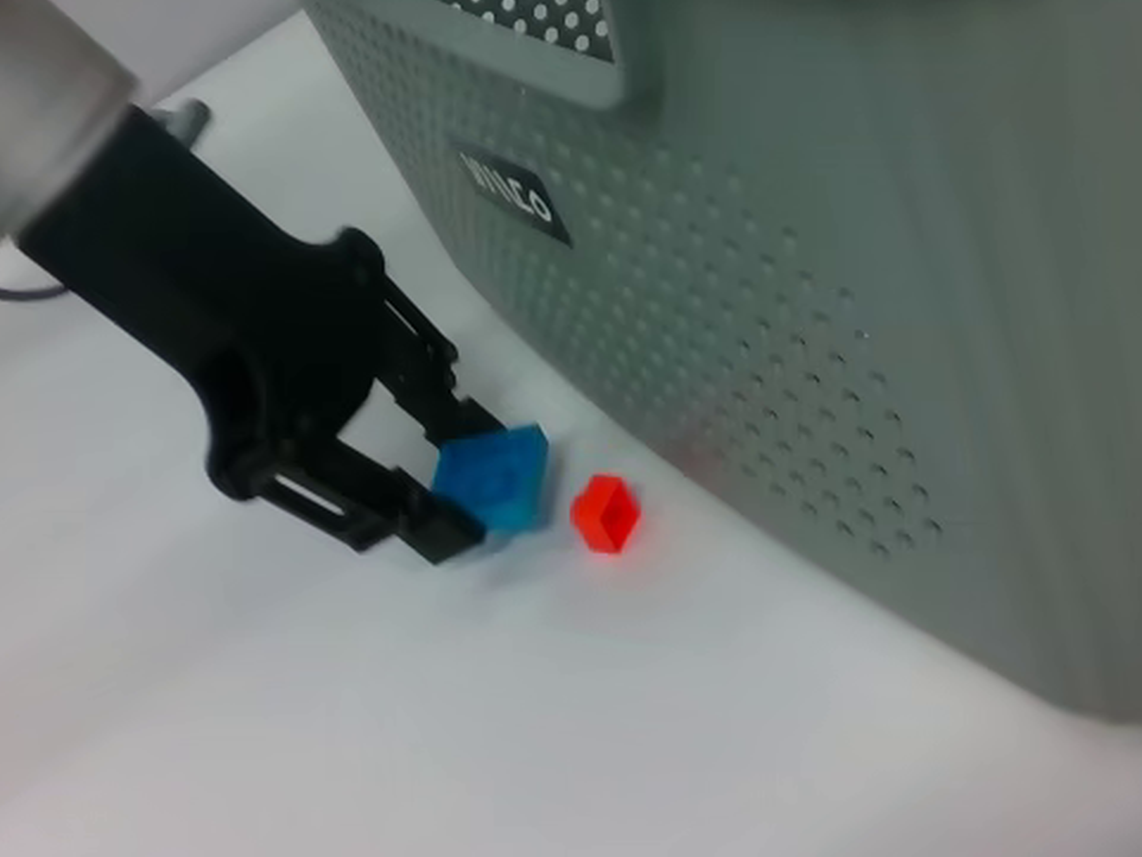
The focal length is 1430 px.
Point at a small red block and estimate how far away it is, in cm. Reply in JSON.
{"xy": [606, 511], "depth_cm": 38.6}
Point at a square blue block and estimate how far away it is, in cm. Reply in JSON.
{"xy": [490, 475], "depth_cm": 40.8}
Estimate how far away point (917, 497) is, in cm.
27.3
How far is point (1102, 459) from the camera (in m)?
0.233
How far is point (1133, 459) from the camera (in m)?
0.233
